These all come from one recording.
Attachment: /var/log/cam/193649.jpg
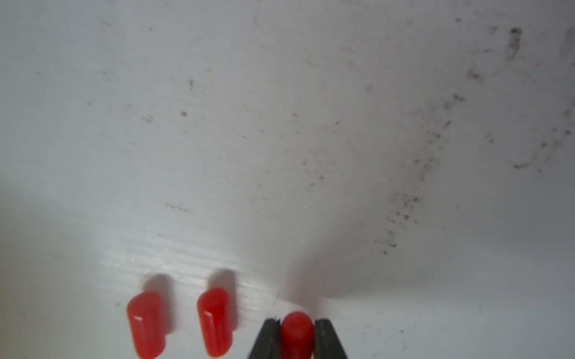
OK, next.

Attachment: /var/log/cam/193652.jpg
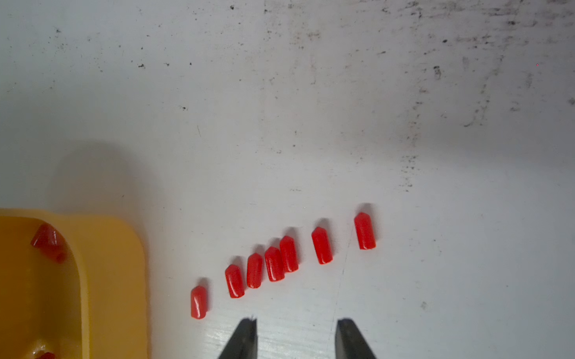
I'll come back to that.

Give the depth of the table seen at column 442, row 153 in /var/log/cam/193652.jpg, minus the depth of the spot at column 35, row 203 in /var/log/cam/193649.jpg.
8.6cm

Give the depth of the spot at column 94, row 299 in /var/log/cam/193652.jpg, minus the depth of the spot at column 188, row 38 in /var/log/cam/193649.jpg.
9.0cm

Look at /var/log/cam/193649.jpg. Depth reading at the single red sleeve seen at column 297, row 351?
8.7cm

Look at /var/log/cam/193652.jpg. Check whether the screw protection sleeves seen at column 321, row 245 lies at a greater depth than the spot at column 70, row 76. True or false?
False

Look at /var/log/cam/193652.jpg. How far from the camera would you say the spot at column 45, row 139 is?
26.6cm

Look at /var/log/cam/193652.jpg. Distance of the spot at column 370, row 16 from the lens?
19.4cm

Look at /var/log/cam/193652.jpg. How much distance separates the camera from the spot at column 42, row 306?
26.3cm

